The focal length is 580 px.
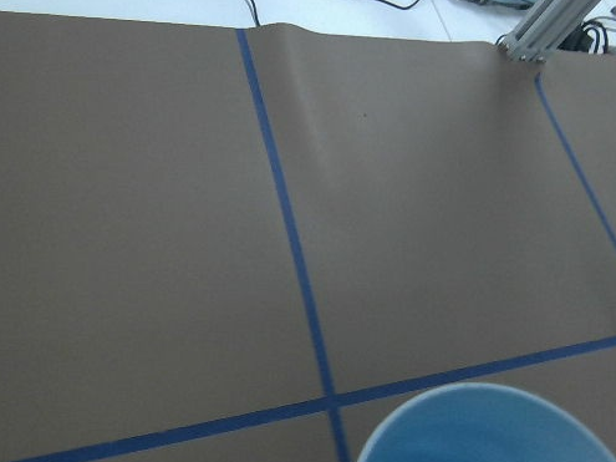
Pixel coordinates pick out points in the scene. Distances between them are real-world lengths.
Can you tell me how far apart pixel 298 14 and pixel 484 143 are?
34.0cm

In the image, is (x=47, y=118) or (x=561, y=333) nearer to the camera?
(x=47, y=118)

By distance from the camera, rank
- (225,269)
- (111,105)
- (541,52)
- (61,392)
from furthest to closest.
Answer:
(541,52)
(111,105)
(225,269)
(61,392)

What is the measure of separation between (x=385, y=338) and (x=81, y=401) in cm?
24.9

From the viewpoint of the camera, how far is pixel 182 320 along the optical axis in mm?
452

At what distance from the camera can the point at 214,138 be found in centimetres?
54.2

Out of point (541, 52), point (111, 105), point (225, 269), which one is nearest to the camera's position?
point (225, 269)

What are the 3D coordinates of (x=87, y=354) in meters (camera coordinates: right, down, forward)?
(-0.158, 0.088, 0.417)

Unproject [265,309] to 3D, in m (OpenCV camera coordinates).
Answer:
(-0.035, 0.065, 0.481)

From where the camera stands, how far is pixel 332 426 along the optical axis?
17.97 inches

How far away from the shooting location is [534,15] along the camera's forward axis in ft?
2.351

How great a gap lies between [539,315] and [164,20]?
562mm

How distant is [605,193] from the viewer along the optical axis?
709mm

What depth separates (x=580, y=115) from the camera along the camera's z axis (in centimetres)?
76.6

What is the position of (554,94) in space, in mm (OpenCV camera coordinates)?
(328, -182, 765)

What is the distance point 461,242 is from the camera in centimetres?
59.0

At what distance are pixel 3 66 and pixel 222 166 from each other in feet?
0.678

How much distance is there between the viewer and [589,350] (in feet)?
1.918

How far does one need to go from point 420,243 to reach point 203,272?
0.219m

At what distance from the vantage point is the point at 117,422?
404mm

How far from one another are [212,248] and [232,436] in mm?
151

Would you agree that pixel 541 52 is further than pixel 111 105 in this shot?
Yes

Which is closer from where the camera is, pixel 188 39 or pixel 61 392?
pixel 61 392
